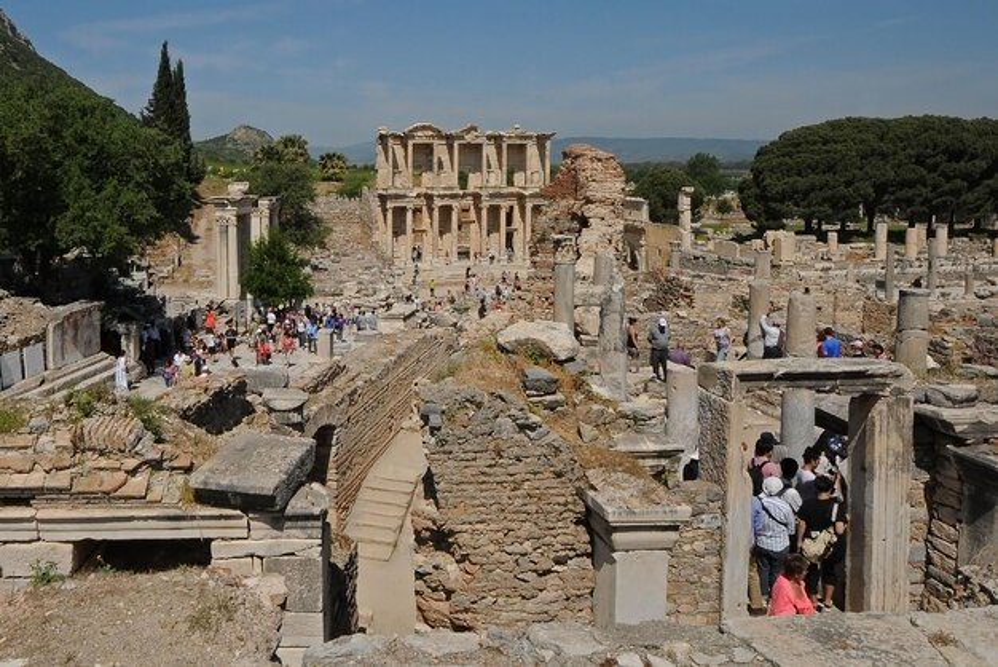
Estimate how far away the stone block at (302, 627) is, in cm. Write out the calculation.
Edge pixels: (279, 631), (324, 631)
Physical size ≈ 28.9 cm
Size in pixels = 324 - 279 = 45 px
Focal length ≈ 970 px
Distance = focal length × physical size / size in pixels = 970 × 28.9 / 45 = 623.0 cm
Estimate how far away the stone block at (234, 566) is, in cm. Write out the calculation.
Edge pixels: (210, 566), (258, 562)
Physical size ≈ 30.5 cm
Size in pixels = √((258 - 210)² + (566 - 562)²) = 48 px
Distance = focal length × physical size / size in pixels = 970 × 30.5 / 48 = 616.4 cm
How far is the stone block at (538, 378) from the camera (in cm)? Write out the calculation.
Edge pixels: (521, 380), (559, 380)
Physical size ≈ 36.2 cm
Size in pixels = 559 - 521 = 38 px
Distance = focal length × physical size / size in pixels = 970 × 36.2 / 38 = 924.1 cm
